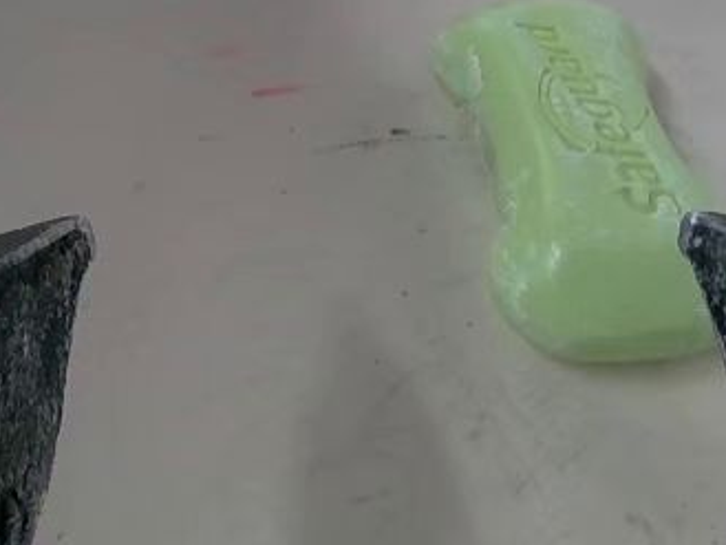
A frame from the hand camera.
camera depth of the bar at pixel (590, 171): 6.5 inches.
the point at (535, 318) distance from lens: 6.3 inches.
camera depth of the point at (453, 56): 7.7 inches.
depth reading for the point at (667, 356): 6.3 inches.
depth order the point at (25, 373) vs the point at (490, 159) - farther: The point at (490, 159).
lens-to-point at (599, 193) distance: 6.4 inches.
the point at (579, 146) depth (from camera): 6.6 inches.
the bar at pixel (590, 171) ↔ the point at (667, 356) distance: 1.4 inches.
